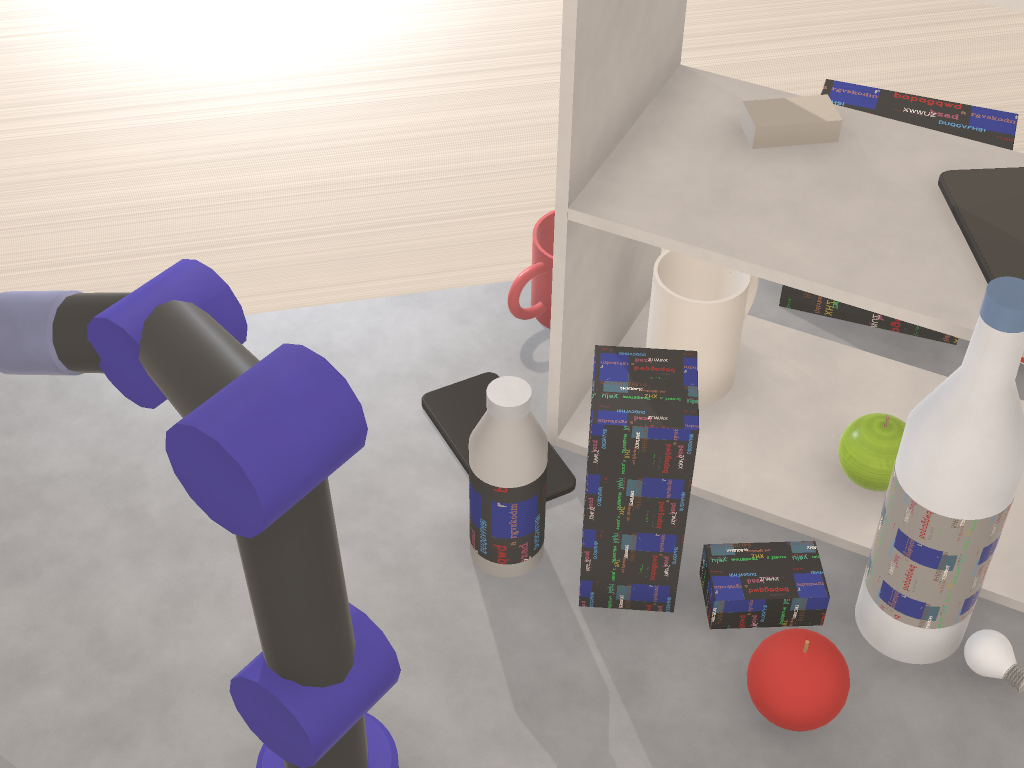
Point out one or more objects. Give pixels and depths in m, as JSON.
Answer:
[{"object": "bottle", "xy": [949, 494], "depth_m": 0.898}]

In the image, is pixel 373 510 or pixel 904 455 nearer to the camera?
pixel 904 455

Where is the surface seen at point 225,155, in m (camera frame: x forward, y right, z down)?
(1.531, -0.299, -0.238)

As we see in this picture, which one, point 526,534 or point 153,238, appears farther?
point 153,238

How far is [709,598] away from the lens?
3.375 ft

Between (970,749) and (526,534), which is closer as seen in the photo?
(970,749)

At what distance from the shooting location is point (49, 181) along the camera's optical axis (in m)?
1.51

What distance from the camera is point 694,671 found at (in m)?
1.01

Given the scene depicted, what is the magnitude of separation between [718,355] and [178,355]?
1.591 feet

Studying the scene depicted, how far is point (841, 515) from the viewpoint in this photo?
1.10 m

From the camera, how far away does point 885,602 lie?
3.245 ft

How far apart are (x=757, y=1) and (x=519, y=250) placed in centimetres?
38.6

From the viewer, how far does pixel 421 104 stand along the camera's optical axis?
60.61 inches

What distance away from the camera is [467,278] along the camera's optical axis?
1.71m

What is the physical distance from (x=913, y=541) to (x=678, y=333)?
27.3cm

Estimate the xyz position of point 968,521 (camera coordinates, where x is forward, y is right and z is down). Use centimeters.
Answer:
(91.0, 28.3, 8.5)

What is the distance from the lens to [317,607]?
0.78 metres

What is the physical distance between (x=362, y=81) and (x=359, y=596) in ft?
2.14
